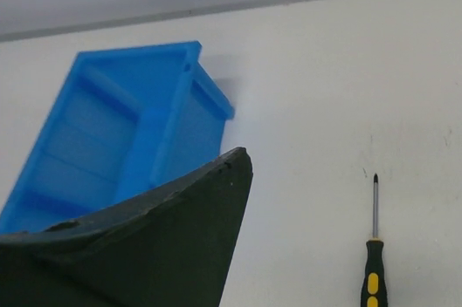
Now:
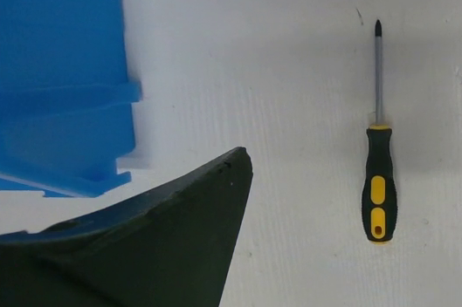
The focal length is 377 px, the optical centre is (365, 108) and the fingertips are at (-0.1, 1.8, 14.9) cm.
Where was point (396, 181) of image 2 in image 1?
[387, 283]
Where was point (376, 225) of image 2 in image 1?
out of view
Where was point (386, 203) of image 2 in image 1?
[379, 294]
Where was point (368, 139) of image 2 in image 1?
[367, 248]
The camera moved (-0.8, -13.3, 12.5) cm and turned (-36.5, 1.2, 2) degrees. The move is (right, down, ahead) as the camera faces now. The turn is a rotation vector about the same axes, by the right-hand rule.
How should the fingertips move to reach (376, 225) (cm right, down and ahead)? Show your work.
Match in image 1: out of view, so can't triangulate
Depth ≈ 26.0 cm
Right of the camera = (x - centre x) * depth / focal length = (376 - 365) * 26.0 / 377 = 0.8 cm
Down from the camera = (y - centre y) * depth / focal length = (225 - 108) * 26.0 / 377 = 8.1 cm
Offset = (right, down, depth) - fingertips = (0.8, 8.1, 26.0) - (-0.1, 1.8, 14.9) = (0.9, 6.3, 11.1) cm
Between the fingers? no
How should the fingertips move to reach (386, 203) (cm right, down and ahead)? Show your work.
Match in image 1: (379, 294)
Lens distortion: small
Corrected for the turn = (379, 294) rotated by (36.5, -1.2, -2) degrees = (372, 39)
Shift in y = 39 - 203 = -164 px
Pixels from centre = 39 - 108 = -69 px
Depth = (focal length * move down - pixels from centre * move ahead) / shift = (377 * (-13.3) - (-69) * 12.5) / (-164) = (-5014.1 - (-862.5)) / (-164) = -4151.6 / (-164) = 25.3 cm
Right of the camera = (x - centre x) * depth / focal length = (386 - 365) * 25.3 / 377 = 1.4 cm
Down from the camera = (y - centre y) * depth / focal length = (203 - 108) * 25.3 / 377 = 6.4 cm
Offset = (right, down, depth) - fingertips = (1.4, 6.4, 25.3) - (-0.1, 1.8, 14.9) = (1.5, 4.6, 10.4) cm
Between the fingers? no
